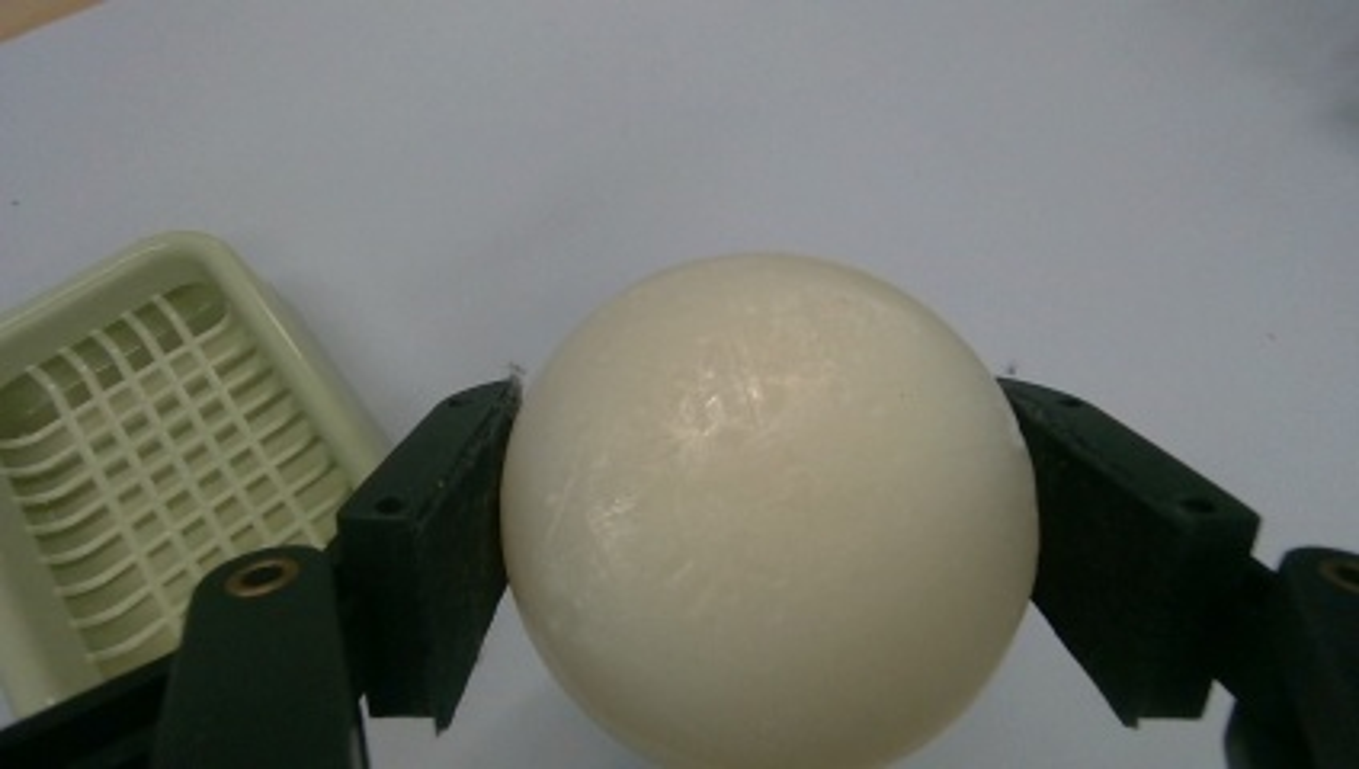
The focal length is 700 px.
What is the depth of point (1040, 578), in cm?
8.7
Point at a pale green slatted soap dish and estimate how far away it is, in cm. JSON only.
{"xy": [190, 440], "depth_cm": 18.4}
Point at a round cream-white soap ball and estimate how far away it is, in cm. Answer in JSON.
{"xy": [770, 511], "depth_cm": 7.2}
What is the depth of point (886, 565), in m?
0.071
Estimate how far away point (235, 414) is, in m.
0.187
